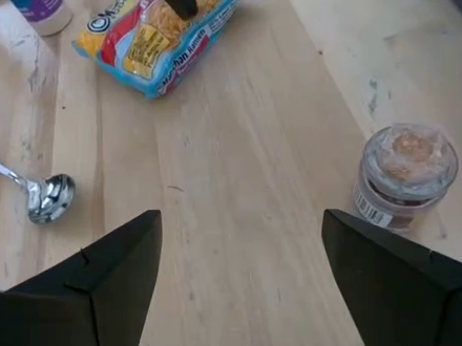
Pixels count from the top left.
After exchanging the positions of the jar at (405, 176) and the spoon at (29, 184), would the camera see the spoon at (29, 184) as the more distant of the two?
Answer: no
Which word wrongly describes where the spoon at (29, 184) is relative to the jar at (405, 176), left or right?
Answer: right
Passing an item from the spot of the spoon at (29, 184) to the spot of the jar at (405, 176), which image direction does it move: left or right?
Answer: right
